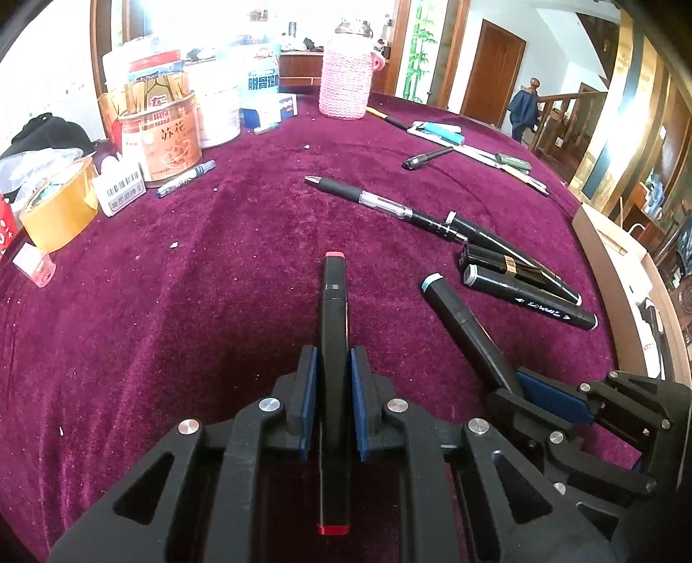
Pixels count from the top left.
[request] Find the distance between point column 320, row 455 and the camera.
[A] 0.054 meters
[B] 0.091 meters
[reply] B
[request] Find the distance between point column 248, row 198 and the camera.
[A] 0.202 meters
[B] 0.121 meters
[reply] A
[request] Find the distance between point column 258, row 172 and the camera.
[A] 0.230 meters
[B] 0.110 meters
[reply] A
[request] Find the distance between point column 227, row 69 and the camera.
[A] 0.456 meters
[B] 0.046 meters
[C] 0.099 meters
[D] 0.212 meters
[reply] D
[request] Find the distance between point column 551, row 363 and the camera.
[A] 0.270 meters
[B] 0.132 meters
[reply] B
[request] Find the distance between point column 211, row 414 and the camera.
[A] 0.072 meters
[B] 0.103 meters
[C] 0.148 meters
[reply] B
